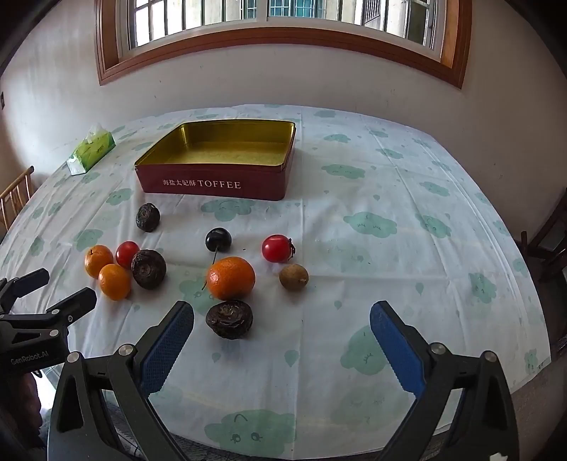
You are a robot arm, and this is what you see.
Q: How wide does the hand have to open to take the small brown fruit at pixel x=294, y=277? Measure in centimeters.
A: 2.5 cm wide.
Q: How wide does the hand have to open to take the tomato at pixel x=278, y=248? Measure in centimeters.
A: 3.2 cm wide.
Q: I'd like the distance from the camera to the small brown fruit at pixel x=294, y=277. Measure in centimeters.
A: Approximately 18.9 cm.
